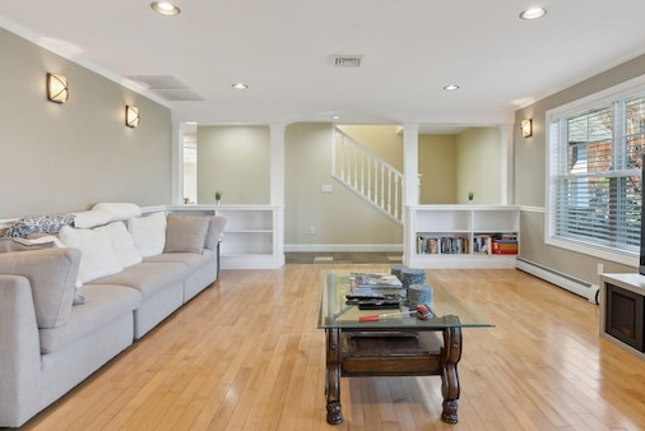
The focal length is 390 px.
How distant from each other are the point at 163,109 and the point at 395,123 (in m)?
3.30

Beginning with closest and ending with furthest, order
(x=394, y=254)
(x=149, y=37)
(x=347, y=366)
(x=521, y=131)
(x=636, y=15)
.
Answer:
1. (x=347, y=366)
2. (x=636, y=15)
3. (x=149, y=37)
4. (x=521, y=131)
5. (x=394, y=254)

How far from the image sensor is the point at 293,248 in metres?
7.21

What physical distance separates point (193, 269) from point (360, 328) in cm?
243

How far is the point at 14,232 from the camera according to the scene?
2816 millimetres

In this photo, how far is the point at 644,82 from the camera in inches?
120

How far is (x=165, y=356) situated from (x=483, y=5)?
10.2 ft

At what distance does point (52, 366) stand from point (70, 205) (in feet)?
6.50

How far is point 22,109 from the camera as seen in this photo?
120 inches

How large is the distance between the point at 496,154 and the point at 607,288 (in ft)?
13.1

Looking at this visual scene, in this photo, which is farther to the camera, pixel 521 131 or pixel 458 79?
pixel 521 131

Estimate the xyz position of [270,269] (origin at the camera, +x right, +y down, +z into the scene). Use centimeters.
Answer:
(-71, 75, 554)

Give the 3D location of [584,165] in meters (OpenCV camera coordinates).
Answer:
(2.78, -0.54, 3.93)

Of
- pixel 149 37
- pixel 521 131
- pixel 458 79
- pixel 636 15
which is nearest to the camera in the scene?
pixel 636 15

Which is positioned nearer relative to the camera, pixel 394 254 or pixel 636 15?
pixel 636 15

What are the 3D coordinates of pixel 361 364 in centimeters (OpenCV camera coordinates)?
(20, 74, 197)

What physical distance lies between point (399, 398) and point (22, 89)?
11.3 feet

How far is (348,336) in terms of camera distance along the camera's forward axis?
2.26 metres

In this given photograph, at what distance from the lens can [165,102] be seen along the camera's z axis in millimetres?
5346

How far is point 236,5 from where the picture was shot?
8.01 feet

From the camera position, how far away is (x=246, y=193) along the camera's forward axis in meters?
7.09

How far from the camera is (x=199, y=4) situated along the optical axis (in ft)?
8.02

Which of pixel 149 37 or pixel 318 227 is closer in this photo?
pixel 149 37
